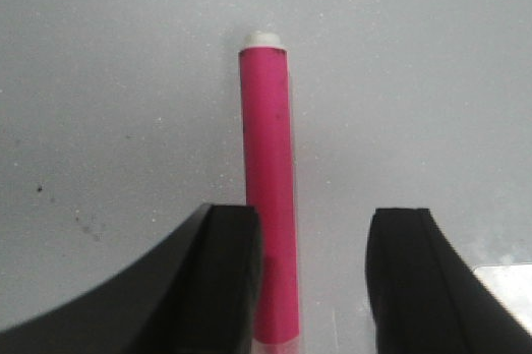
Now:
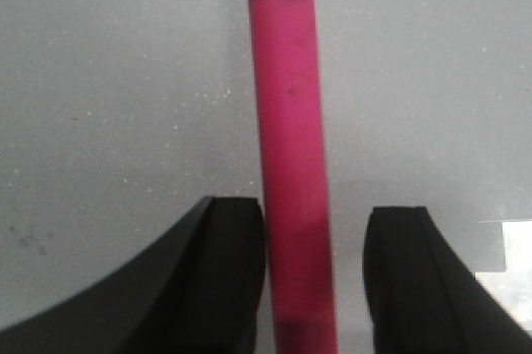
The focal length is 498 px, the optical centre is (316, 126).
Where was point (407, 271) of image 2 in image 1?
on the gripper
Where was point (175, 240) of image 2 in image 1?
on the gripper
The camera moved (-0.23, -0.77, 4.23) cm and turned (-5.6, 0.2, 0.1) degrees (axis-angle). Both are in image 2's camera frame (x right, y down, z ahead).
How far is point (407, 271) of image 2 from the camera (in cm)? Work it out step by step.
Match in image 1: it moves with the camera, so can't triangulate
Depth ≈ 9.0 cm
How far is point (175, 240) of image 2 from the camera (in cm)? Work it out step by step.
Match in image 1: it moves with the camera, so can't triangulate
Depth ≈ 9.2 cm
